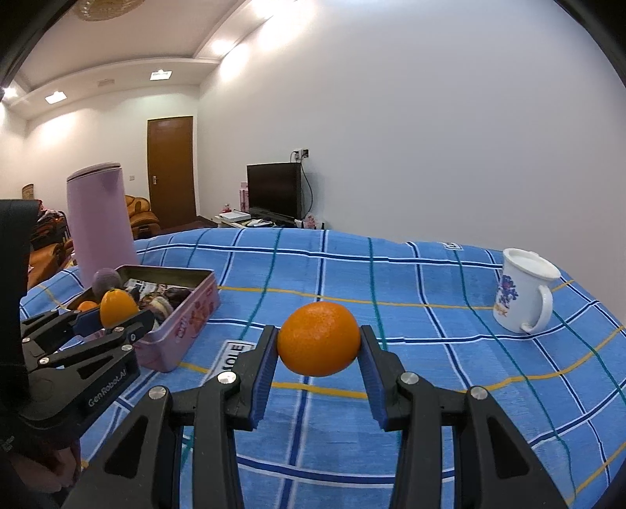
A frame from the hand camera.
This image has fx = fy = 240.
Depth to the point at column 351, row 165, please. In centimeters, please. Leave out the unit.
150.7

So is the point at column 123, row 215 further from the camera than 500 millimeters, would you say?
No.

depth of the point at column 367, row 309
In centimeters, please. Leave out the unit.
31.3

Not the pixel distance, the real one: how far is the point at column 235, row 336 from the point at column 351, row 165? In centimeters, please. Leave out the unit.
151.4

